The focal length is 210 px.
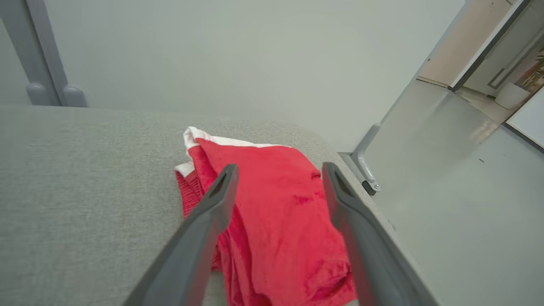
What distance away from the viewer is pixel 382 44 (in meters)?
0.60

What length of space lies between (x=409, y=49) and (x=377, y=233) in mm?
769

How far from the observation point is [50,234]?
0.484 feet

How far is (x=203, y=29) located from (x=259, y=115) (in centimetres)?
27.6

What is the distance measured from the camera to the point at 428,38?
2.044 feet

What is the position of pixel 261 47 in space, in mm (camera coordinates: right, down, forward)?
(-26, -263, 524)

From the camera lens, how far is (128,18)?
0.41 meters

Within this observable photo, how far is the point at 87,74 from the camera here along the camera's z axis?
46.3cm

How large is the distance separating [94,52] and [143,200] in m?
0.45

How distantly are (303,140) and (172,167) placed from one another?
0.22 meters

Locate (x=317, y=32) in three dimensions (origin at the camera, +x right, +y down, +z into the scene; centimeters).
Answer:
(11.7, -30.8, 53.2)

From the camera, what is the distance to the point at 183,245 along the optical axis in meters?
0.06

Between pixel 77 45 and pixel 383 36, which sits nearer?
pixel 77 45

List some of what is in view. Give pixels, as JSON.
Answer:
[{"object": "floor", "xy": [459, 212]}]

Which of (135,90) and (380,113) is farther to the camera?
(380,113)

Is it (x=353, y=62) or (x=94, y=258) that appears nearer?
(x=94, y=258)

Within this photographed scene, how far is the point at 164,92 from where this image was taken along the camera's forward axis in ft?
1.76

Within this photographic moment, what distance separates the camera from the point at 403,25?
1.882 ft
